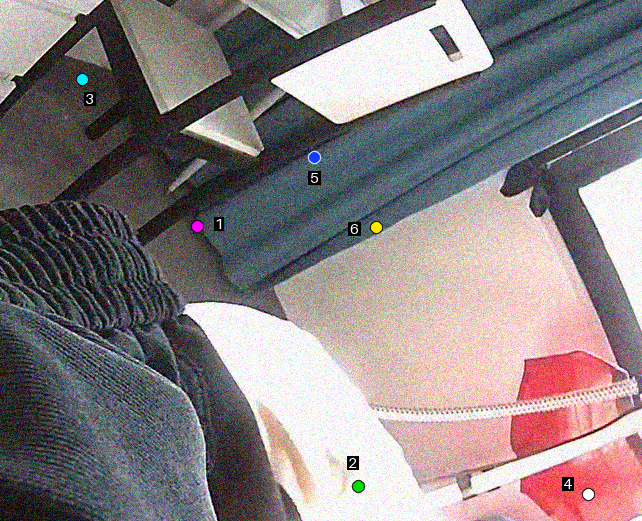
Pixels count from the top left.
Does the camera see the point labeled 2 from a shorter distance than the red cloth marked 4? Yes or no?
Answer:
yes
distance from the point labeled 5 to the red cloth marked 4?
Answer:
1.09 meters
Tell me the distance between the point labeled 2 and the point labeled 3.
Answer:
1.64 meters
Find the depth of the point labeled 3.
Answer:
1.82 meters
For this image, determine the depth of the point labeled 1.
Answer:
1.94 meters
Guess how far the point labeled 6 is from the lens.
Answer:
1.80 meters
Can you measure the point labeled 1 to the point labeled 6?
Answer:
0.52 meters
